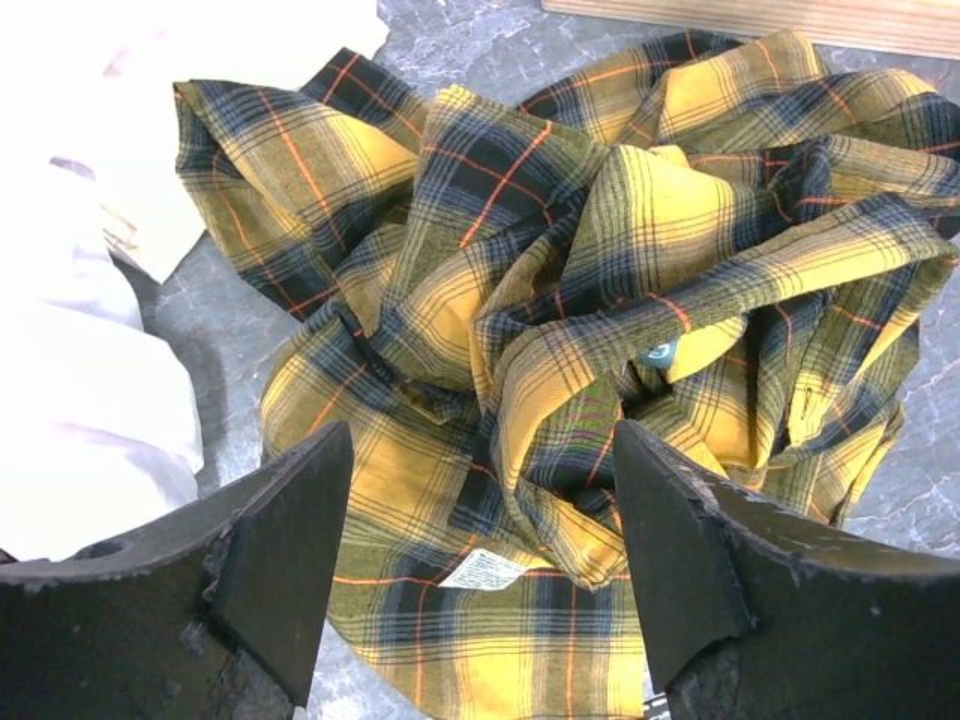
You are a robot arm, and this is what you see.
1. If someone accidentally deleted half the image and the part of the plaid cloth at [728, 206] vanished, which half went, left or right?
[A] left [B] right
[B]
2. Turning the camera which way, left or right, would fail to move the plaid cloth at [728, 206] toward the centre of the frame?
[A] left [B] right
[A]
